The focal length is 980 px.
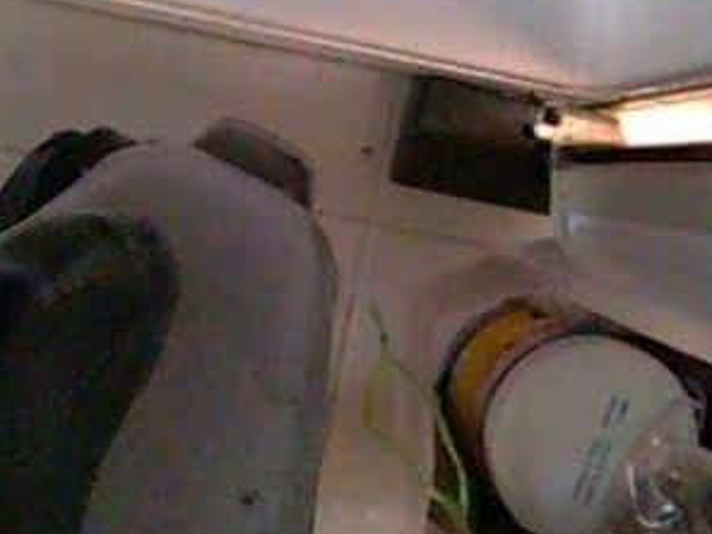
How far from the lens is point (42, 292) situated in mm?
77

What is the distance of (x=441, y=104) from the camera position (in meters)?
0.53

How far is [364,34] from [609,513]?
23.1 cm

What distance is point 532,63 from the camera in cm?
45.5

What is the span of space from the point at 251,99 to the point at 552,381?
0.25 metres

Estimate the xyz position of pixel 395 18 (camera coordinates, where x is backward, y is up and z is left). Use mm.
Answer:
(-443, 116, -18)

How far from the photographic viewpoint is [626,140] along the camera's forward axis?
415 mm

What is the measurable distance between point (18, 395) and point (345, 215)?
1.651 ft

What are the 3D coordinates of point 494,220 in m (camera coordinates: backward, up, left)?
(-0.591, 0.029, -0.084)

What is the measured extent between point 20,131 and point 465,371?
0.30 m

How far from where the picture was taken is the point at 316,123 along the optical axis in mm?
544

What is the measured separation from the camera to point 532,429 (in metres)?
0.38

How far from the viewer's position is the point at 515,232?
595mm

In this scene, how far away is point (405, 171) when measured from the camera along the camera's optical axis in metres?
0.56

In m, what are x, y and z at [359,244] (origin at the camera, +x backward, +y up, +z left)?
(-0.583, 0.014, -0.002)

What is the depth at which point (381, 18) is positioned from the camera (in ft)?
1.45
